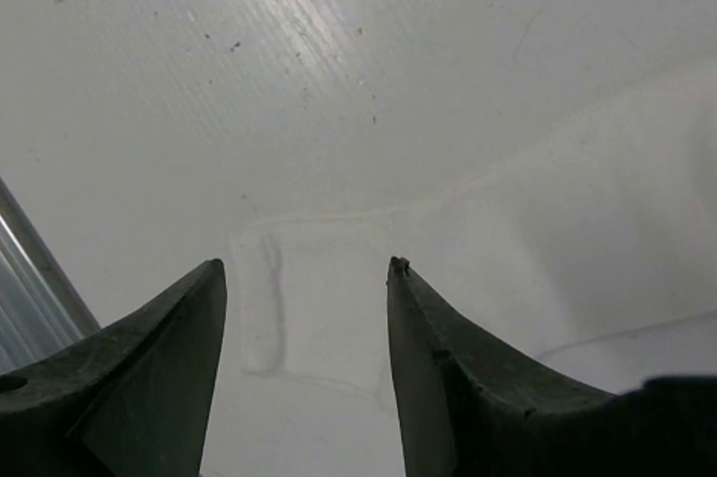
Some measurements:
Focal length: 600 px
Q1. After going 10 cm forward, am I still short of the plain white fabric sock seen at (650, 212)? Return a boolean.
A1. False

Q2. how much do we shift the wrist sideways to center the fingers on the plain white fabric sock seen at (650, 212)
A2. Right 13.7 cm.

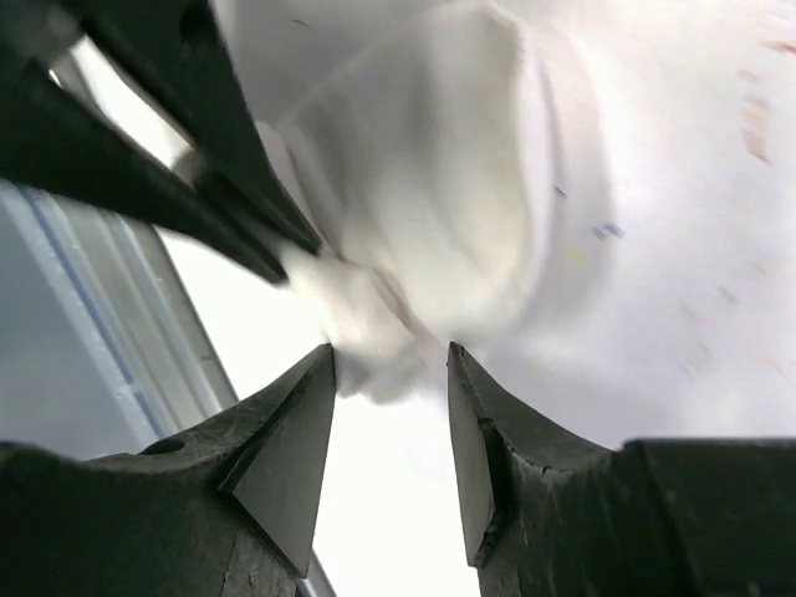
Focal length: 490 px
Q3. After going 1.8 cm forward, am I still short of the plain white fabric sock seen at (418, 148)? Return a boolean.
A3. True

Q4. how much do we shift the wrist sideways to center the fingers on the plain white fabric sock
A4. Right 0.8 cm.

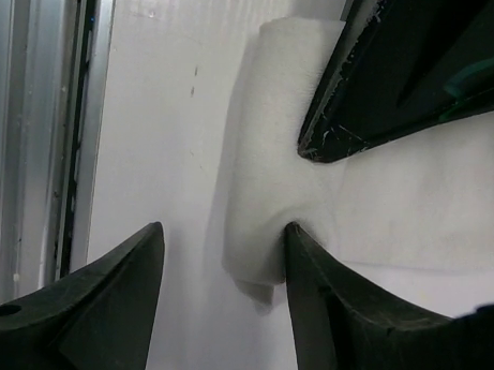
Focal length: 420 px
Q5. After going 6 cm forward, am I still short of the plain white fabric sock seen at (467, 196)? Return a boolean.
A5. False

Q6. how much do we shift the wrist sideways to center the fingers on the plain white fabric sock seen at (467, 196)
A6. Right 10.2 cm.

